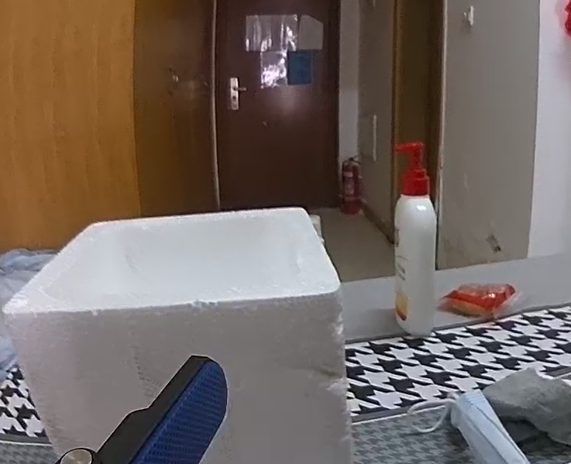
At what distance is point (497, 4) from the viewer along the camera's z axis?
1521 millimetres

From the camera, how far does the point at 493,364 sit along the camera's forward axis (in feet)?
1.354

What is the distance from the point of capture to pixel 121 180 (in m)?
1.433

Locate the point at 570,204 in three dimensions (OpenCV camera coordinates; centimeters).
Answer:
(97.6, -9.2, 143.6)

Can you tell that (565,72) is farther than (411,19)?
No

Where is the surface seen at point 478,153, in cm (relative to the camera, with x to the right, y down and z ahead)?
(77.5, -32.2, 180.7)

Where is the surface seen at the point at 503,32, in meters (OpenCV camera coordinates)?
(0.759, -0.738, 1.499)

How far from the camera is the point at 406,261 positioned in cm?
46.8

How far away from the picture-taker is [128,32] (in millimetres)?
1310

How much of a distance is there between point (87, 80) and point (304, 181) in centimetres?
279.9

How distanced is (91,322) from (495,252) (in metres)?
1.737

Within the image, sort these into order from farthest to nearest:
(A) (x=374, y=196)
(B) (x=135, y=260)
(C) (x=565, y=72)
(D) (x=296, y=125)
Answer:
1. (D) (x=296, y=125)
2. (A) (x=374, y=196)
3. (C) (x=565, y=72)
4. (B) (x=135, y=260)

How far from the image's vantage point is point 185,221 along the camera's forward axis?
369 millimetres

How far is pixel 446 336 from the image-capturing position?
47.4 centimetres

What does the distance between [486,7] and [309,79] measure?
7.566 ft

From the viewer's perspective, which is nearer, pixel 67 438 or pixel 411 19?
pixel 67 438

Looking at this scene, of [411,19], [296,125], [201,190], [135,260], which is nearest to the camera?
[135,260]

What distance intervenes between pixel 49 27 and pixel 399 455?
1.509 m

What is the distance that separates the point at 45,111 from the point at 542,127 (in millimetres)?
1609

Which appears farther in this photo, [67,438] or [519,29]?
[519,29]

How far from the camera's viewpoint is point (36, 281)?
251mm

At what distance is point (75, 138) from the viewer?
1.388 metres

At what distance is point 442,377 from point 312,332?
0.778ft
